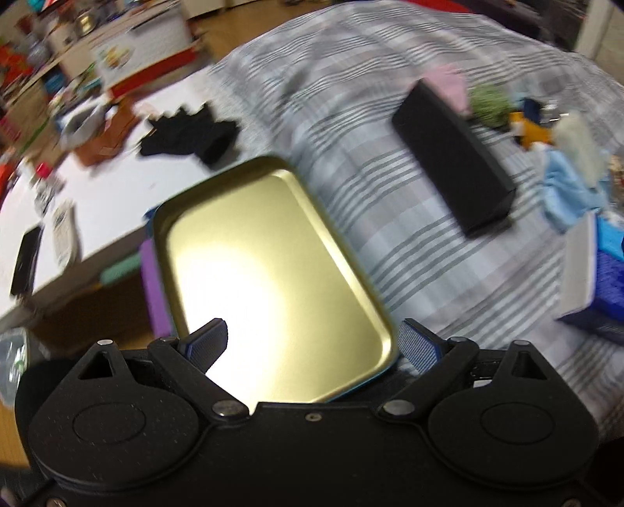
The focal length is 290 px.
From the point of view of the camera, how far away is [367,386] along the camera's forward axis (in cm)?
25.1

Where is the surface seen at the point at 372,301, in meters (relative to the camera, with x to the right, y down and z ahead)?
(0.059, 0.047, 0.291)

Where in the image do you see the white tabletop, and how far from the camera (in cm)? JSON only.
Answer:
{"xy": [117, 203], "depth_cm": 40.7}

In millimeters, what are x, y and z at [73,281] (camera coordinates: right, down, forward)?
(-428, 48, 383)

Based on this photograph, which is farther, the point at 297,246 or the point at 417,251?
the point at 297,246

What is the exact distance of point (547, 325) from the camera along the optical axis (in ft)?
0.641

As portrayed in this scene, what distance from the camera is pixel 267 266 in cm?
32.3

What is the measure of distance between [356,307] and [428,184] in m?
0.145

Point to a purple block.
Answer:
(154,281)

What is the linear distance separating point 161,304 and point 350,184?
0.838 feet

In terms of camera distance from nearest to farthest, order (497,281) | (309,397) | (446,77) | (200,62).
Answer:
(497,281) < (309,397) < (446,77) < (200,62)

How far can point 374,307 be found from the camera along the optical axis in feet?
0.951

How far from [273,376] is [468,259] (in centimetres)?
21.6

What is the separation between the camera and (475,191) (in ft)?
0.727

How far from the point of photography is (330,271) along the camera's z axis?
0.316m

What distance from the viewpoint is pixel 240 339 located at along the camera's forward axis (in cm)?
28.7

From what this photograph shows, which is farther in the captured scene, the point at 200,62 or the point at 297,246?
the point at 200,62

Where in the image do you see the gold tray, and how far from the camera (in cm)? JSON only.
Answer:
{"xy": [269, 269], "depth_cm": 32.1}

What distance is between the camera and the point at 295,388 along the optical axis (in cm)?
26.4

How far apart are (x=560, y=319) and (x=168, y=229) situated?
0.458 meters
